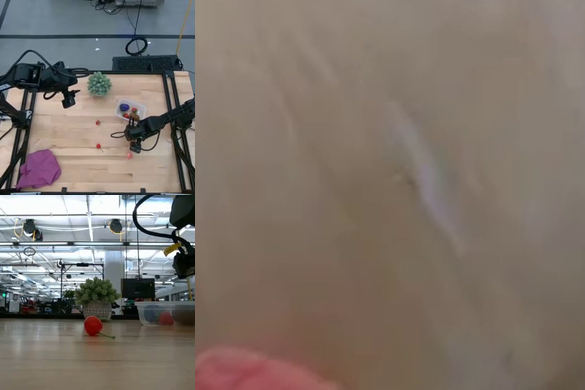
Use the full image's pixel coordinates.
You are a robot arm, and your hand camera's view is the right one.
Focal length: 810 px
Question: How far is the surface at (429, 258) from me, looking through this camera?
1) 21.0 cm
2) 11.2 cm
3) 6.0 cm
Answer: 2

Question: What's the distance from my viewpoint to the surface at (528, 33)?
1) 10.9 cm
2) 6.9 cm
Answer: 1

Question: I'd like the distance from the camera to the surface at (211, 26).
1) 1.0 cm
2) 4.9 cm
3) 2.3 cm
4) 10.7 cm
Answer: 4

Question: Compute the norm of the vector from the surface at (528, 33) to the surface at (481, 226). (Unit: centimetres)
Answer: 2.5 cm

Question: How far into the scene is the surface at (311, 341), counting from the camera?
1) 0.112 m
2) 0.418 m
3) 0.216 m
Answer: 1

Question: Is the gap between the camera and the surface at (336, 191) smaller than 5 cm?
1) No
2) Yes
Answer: 1

